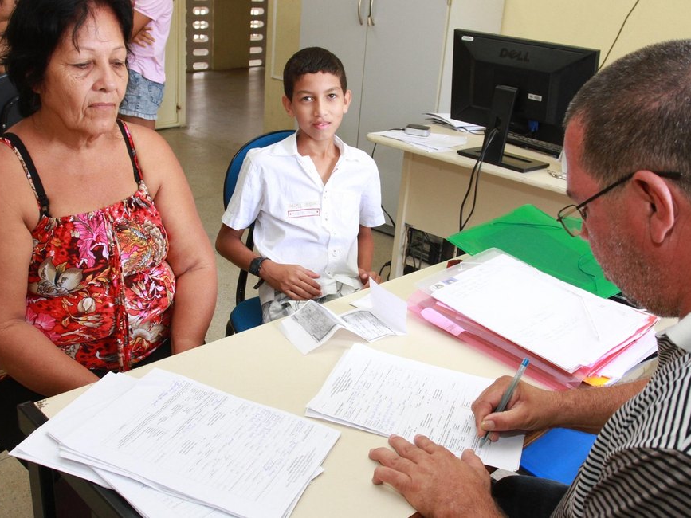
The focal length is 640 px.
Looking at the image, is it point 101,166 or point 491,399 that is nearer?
point 491,399

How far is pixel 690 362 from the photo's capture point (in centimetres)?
71

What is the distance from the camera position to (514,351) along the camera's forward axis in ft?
4.22

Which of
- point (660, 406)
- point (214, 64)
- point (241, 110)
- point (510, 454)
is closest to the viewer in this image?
point (660, 406)

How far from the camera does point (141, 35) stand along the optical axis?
10.5 ft

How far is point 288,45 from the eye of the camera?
4780mm

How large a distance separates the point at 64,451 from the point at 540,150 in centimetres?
228

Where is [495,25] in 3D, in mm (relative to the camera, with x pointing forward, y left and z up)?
(3631, -845, 1314)

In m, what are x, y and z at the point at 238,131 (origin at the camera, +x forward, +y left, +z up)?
(5.88, 0.98, 1.17)

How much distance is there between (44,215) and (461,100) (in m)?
1.77

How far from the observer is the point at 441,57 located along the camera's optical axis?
11.2 feet

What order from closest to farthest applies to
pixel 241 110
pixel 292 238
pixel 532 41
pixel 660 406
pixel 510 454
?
pixel 660 406 < pixel 510 454 < pixel 292 238 < pixel 532 41 < pixel 241 110

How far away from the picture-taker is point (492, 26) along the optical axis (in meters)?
3.61

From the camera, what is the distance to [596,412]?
3.62 ft

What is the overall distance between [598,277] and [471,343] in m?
0.42

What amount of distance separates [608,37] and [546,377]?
8.70 feet

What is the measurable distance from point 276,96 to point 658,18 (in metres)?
2.70

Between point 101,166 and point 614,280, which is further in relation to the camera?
point 101,166

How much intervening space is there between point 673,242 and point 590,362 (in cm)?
49

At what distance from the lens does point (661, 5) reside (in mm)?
3112

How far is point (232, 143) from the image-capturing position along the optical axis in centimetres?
546

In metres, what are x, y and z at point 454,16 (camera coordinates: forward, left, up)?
(3.36, -0.57, 1.27)

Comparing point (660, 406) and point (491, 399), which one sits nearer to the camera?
point (660, 406)
